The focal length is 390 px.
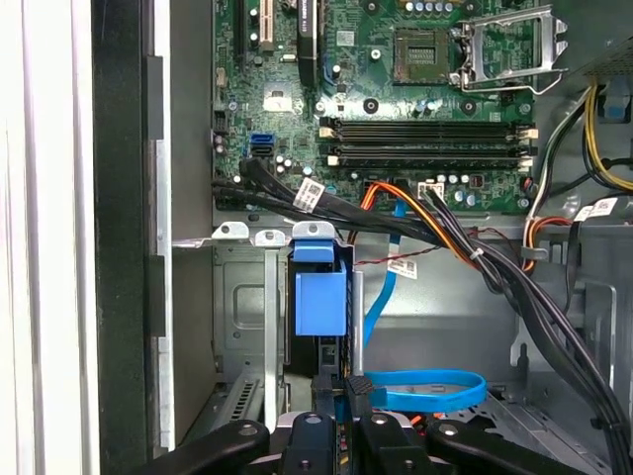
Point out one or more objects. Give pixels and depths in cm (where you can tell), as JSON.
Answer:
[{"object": "disk", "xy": [320, 296], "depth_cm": 16.5}, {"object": "blue data cable", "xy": [435, 403]}]

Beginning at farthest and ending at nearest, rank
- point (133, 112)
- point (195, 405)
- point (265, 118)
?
1. point (265, 118)
2. point (195, 405)
3. point (133, 112)

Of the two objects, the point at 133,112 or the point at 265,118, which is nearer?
the point at 133,112

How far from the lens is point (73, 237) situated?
324 millimetres

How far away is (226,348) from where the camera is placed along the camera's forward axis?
0.32 meters

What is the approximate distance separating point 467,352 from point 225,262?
0.21m

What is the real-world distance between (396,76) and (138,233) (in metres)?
0.24

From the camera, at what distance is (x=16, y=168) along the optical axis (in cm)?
32.3

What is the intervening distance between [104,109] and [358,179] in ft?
0.63

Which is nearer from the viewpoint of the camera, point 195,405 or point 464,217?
point 195,405

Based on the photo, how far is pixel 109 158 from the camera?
0.15m

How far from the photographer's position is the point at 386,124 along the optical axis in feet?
0.98

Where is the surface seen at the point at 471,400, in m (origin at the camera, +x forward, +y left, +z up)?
(0.172, -0.069, -0.070)

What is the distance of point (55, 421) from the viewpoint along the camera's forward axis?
1.082 feet

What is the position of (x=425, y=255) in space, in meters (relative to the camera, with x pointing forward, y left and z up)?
(0.324, -0.092, -0.010)

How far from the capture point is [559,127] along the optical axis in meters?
0.30

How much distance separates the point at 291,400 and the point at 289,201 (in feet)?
0.39

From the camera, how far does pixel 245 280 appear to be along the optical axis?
0.32 metres
